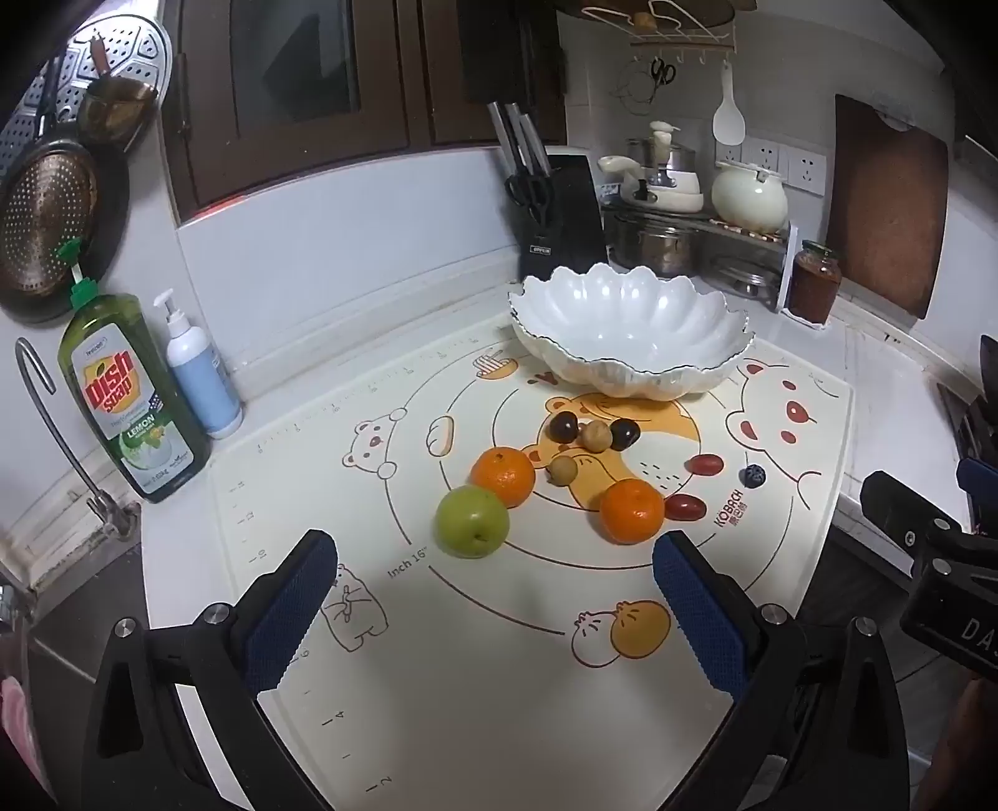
Does a leftward nudge carry the blueberry toward the centre or away from the centre of the image?
toward the centre
Sorting the knife block @ (x=562, y=213) and the pump bottle @ (x=203, y=375) by pixel row counted from the top, largest first, which ends up first in the list: the knife block @ (x=562, y=213) or the pump bottle @ (x=203, y=375)?
the pump bottle
Which side of the pump bottle @ (x=203, y=375), left or right in the camera view, faces away from the blueberry?
left
From the camera's view, does putting your hand on the left side of the green apple and pushing move the green apple toward the pump bottle @ (x=203, y=375)?
no
Taking the top-left corner as the origin, which would have the maximum y pixel coordinate, the knife block @ (x=562, y=213) or the green apple?
the green apple
